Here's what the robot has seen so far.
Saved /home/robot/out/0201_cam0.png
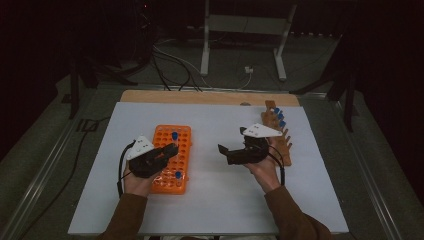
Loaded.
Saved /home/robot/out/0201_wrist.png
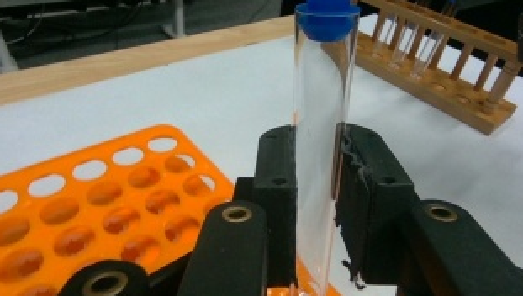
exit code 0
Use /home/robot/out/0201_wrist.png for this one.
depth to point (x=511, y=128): 38.5 cm.
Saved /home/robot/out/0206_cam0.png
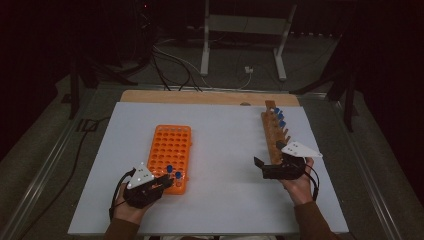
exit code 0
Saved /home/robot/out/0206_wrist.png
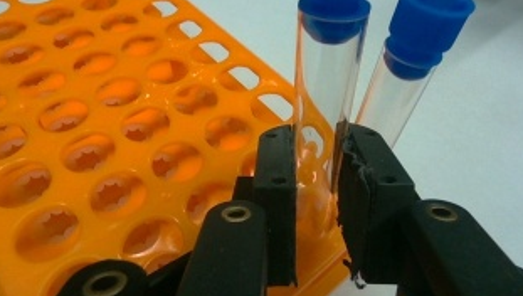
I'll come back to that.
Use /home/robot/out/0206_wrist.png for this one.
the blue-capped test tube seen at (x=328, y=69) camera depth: 7.1 cm.
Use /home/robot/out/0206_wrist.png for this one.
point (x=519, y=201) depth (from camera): 18.7 cm.
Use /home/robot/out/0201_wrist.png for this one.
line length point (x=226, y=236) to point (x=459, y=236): 4.2 cm.
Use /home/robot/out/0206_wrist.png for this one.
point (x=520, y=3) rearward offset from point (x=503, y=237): 14.7 cm.
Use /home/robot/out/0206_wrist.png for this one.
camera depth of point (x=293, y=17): 28.2 cm.
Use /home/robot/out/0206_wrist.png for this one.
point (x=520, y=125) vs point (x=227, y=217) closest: Point (x=227, y=217).
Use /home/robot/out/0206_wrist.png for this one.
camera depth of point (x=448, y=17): 6.8 cm.
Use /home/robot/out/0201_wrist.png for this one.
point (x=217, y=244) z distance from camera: 6.4 cm.
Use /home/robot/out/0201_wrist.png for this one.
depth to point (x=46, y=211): 19.2 cm.
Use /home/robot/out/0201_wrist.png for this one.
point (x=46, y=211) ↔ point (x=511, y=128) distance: 43.5 cm.
